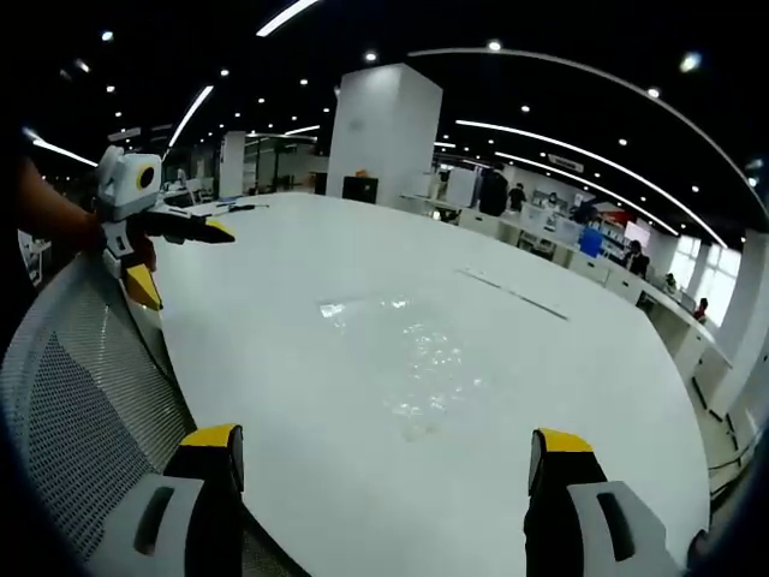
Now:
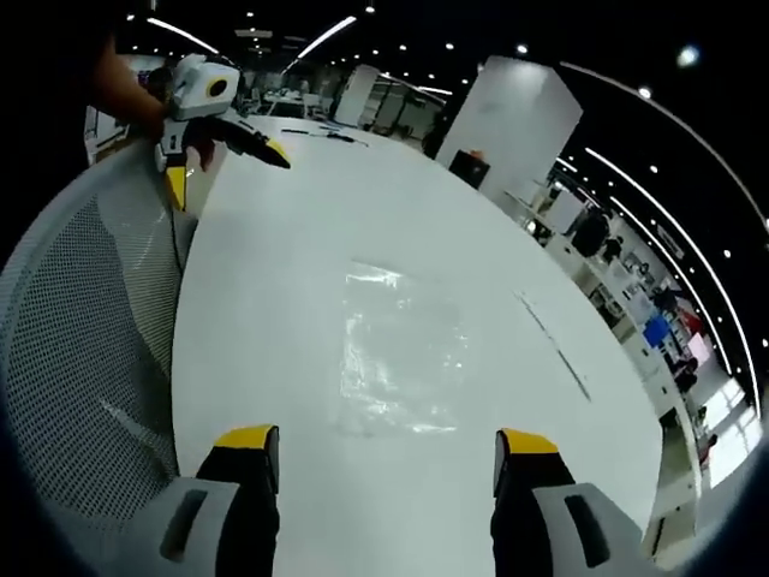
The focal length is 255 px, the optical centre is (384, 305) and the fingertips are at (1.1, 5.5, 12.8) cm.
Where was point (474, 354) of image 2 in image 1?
[460, 333]
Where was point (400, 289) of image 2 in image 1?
[371, 310]
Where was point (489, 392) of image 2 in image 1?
[491, 355]
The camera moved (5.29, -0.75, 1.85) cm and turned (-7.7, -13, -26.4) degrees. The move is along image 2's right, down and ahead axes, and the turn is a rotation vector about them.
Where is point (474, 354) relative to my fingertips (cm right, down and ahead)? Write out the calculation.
Same point in image 1: (460, 333)
Lens distortion: small
With the camera's turn undone = (460, 333) rotated by (7.7, 13, 26.4) degrees = (510, 348)
Disparity in x = 510 - 474 = 36 px
Pixels from centre = 510 - 384 = 126 px
Depth = (focal length × move right - pixels from centre × move ahead) / disparity = (255 × 5.29 - 126 × 1.85) / 36 = (1348.95 - 233.1) / 36 = 1115.85 / 36 = 31.0 cm
Right of the camera ≈ 11.5 cm
Down from the camera ≈ 6.3 cm
Offset = (right, down, depth) - fingertips = (11.5, 6.3, 31.0) - (1.1, 5.5, 12.8) = (10.4, 0.8, 18.2) cm
Between the fingers? no
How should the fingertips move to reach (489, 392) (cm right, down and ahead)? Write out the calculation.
Same point in image 1: (491, 355)
Lens distortion: too large to triangulate
Depth by eye ≈ 28.0 cm
Right of the camera ≈ 12.8 cm
Down from the camera ≈ 10.7 cm
Offset = (right, down, depth) - fingertips = (12.8, 10.7, 28.0) - (1.1, 5.5, 12.8) = (11.7, 5.2, 15.2) cm
Between the fingers? no
